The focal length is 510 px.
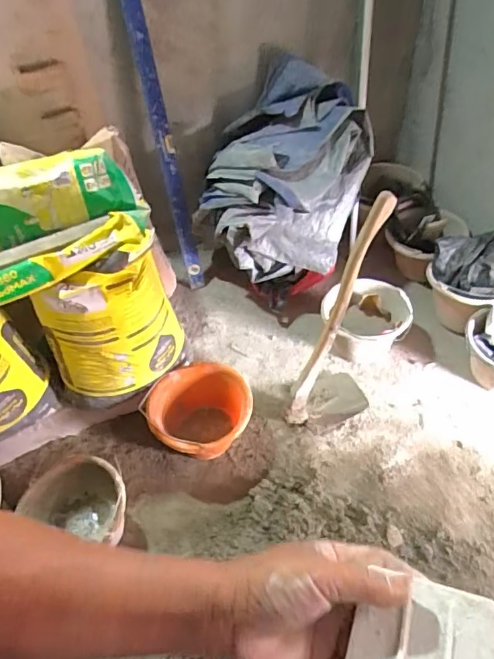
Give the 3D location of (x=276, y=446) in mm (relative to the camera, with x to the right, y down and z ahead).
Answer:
(80, 315, 1380)

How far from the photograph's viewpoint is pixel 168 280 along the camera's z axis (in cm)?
165.0

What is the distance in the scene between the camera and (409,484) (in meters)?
1.278

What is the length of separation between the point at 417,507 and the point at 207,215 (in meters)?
1.000

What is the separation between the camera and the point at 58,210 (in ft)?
3.677

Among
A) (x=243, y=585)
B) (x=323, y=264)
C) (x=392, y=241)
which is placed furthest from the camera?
(x=392, y=241)

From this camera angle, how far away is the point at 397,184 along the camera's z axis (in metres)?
1.781

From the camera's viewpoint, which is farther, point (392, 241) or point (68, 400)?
point (392, 241)

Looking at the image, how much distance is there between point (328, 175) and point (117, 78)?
0.633 meters

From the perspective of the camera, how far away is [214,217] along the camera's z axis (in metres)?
1.573

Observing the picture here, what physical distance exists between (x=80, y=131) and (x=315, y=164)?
26.32 inches

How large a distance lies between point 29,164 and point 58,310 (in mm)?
326

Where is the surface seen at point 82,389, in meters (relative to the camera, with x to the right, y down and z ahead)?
(-0.413, 0.151, 1.291)

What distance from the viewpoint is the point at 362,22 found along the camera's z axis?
1.498 metres

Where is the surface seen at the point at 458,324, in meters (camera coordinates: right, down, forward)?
(0.689, -0.016, 1.672)

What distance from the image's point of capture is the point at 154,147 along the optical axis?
149.8 cm

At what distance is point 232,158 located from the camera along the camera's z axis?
61.97 inches

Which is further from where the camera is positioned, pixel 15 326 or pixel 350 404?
pixel 350 404

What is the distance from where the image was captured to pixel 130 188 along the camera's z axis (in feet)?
3.877

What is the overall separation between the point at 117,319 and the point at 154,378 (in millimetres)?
273

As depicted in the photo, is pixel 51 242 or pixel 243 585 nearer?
pixel 243 585

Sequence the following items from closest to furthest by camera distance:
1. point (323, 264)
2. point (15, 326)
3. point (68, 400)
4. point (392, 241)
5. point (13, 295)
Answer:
point (13, 295) → point (15, 326) → point (68, 400) → point (323, 264) → point (392, 241)

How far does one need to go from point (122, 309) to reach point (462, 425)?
95.7 cm
